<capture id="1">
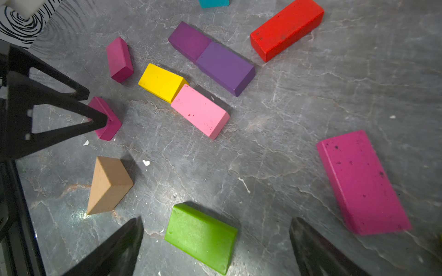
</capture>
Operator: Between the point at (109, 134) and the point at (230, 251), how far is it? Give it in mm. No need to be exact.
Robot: 194 millimeters
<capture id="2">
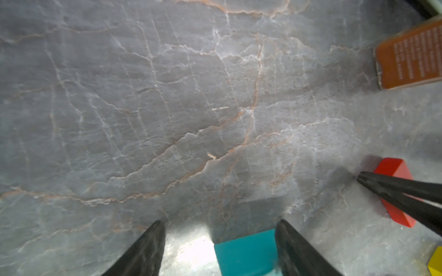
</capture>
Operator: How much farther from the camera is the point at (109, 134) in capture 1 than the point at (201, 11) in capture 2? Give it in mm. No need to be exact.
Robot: 107 millimeters
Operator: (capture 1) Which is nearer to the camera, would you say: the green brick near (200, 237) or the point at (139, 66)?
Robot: the green brick near (200, 237)
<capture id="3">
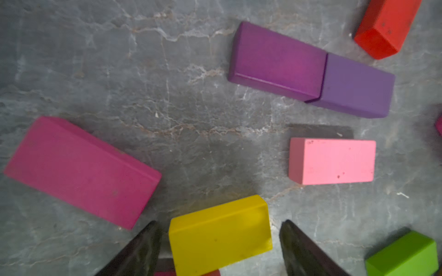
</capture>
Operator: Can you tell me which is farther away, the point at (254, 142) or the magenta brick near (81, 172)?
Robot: the point at (254, 142)
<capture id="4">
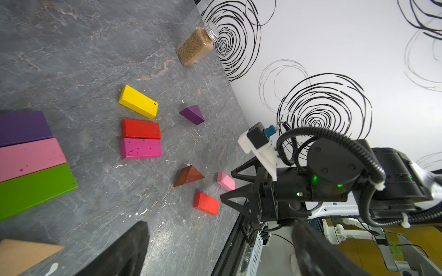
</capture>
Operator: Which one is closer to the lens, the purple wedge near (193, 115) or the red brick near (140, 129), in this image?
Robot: the red brick
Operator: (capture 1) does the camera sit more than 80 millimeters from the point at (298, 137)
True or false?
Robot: true
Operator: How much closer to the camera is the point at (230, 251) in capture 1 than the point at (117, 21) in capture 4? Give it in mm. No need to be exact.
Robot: 183 millimeters
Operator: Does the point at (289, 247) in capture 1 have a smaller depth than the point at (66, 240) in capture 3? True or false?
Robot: false
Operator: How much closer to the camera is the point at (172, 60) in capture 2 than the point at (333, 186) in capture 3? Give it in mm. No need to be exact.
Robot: 30 millimeters
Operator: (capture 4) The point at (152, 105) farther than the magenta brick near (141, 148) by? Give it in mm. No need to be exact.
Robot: 43 millimeters
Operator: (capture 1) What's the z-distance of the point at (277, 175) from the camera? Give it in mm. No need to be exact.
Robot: 134 millimeters
